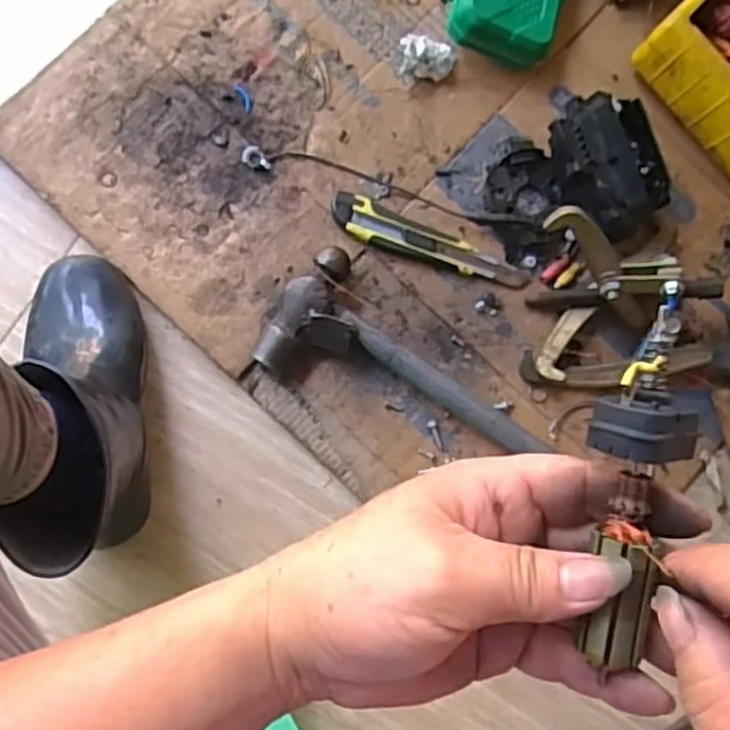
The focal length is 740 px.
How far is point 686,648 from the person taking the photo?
0.211 meters

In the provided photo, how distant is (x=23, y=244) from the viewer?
674 millimetres

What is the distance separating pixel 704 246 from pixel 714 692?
23.87 inches

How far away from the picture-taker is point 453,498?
25.0 centimetres

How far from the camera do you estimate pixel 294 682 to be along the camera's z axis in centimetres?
24.9

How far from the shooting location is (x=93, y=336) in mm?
621

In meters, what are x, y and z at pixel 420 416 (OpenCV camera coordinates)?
(0.050, 0.047, 0.672)

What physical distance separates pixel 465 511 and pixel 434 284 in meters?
0.463

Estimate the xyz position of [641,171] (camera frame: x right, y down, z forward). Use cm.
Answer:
(24.4, -17.0, 65.5)

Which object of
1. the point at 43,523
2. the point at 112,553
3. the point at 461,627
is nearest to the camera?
the point at 461,627

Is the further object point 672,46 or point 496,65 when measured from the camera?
point 496,65

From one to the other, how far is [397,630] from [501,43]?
605mm

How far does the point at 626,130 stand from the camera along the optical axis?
667mm

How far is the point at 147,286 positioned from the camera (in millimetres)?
669

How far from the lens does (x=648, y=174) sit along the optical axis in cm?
65.6

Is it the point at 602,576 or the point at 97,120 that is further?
the point at 97,120

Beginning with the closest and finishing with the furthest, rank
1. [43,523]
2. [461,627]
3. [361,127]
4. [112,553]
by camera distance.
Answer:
[461,627] < [43,523] < [112,553] < [361,127]

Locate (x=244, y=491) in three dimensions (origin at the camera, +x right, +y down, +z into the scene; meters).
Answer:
(-0.108, 0.113, 0.665)

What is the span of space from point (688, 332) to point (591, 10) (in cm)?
34.0

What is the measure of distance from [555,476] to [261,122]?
548 millimetres

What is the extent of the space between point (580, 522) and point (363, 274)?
0.457m

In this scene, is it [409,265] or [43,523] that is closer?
[43,523]

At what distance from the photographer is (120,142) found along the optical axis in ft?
2.271
